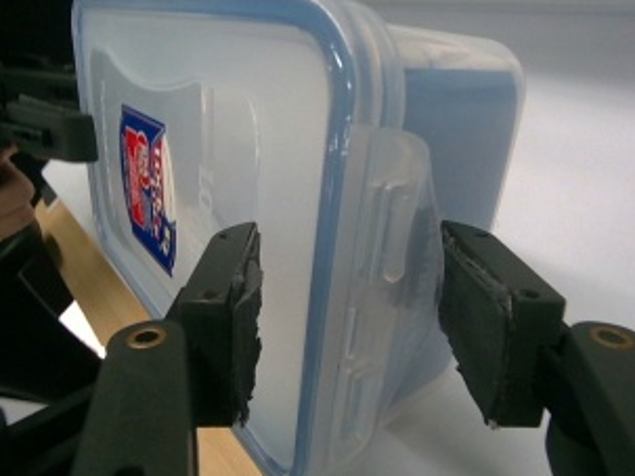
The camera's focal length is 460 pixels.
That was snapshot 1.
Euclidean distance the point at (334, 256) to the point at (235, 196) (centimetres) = 6
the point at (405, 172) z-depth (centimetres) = 9
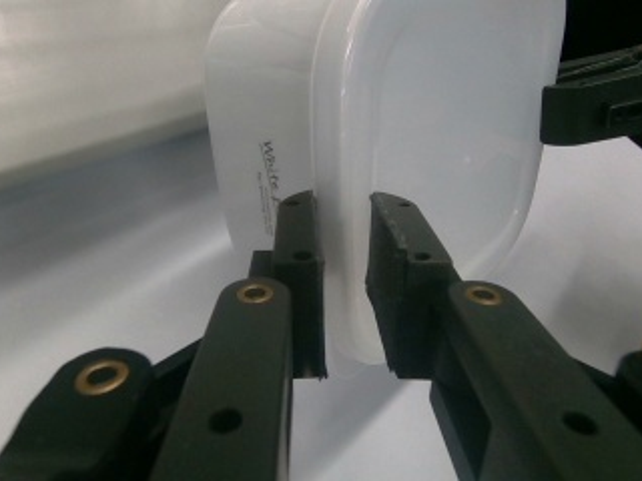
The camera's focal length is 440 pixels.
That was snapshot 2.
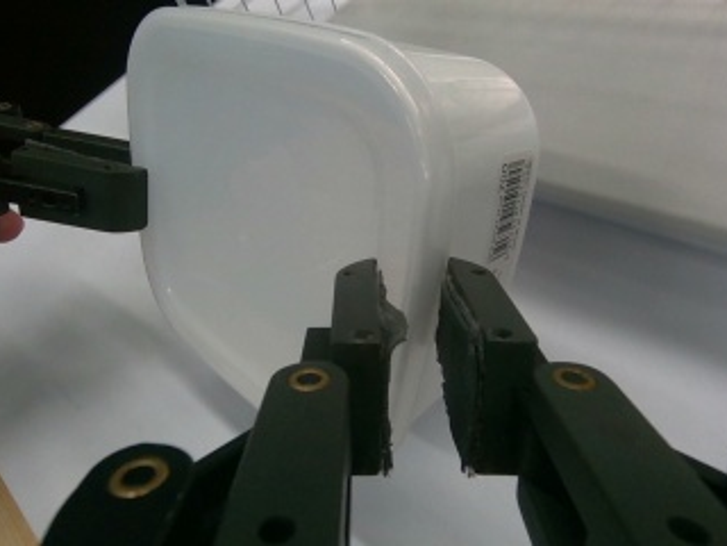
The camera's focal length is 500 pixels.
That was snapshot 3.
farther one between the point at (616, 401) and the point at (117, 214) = point at (117, 214)
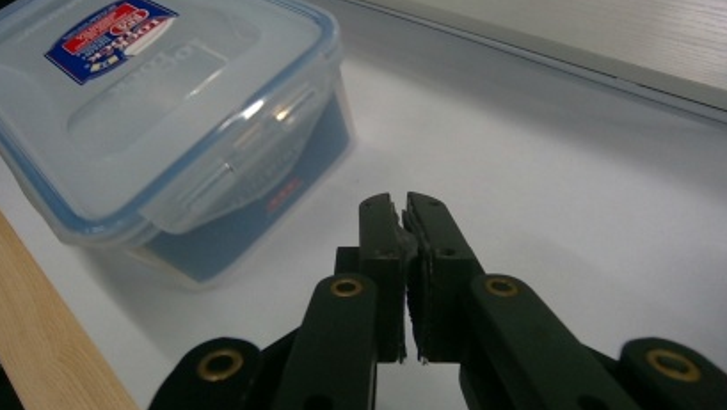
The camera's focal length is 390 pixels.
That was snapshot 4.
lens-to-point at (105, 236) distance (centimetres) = 12
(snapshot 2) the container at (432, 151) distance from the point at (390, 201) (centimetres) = 5
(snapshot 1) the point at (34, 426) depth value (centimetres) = 6
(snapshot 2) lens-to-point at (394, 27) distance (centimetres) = 11
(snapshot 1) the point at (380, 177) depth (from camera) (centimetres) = 9
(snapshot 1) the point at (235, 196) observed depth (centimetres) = 14
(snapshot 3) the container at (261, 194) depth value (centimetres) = 15
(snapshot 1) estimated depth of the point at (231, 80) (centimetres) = 12
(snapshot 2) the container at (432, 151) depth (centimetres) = 15
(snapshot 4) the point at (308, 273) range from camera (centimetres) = 17
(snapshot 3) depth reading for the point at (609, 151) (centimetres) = 22
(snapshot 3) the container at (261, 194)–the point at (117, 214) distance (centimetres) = 6
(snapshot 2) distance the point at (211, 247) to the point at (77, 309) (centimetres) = 6
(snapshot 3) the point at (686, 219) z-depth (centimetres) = 19
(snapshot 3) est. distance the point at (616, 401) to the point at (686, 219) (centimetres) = 16
